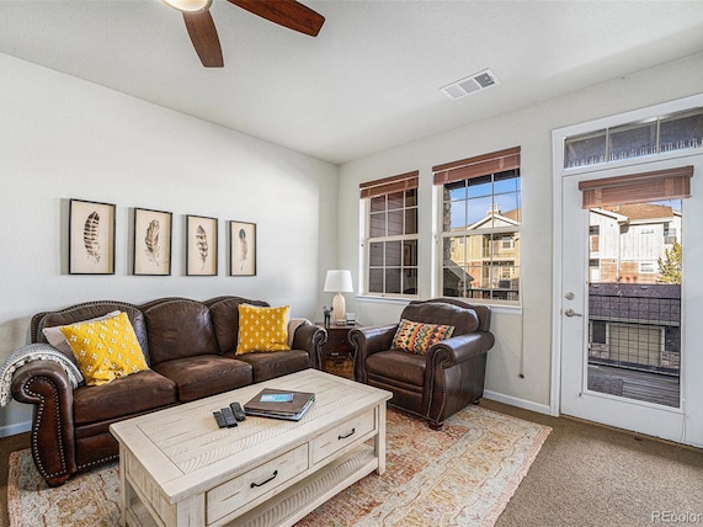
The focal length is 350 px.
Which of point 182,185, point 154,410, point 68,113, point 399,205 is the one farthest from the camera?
point 399,205

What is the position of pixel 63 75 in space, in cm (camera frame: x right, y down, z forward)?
(-227, -148, 266)

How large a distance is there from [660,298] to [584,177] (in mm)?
1062

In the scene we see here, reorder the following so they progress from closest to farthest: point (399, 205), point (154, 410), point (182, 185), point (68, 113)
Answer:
point (154, 410), point (68, 113), point (182, 185), point (399, 205)

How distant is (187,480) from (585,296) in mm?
3058

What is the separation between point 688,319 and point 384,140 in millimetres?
3073

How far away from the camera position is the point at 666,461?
2.33 metres

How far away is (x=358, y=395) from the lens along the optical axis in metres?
2.06

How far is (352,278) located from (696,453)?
3387mm

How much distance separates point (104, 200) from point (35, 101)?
2.68ft

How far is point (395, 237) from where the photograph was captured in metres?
4.39

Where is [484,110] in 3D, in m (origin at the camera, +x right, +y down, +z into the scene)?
(1.24, -1.43, 3.33)

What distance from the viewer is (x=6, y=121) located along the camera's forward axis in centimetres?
244

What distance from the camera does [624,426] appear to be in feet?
9.05

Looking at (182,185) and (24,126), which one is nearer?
(24,126)

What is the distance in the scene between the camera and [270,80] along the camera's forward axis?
2770mm

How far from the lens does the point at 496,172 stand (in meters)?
3.54

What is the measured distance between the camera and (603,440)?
261 centimetres

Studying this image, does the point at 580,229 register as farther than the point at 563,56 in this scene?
Yes

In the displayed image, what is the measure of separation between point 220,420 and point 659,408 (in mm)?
3023

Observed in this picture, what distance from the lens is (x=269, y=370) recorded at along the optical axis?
2907mm

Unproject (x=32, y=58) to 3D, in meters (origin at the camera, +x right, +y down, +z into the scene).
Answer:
(-2.34, -1.50, 2.47)
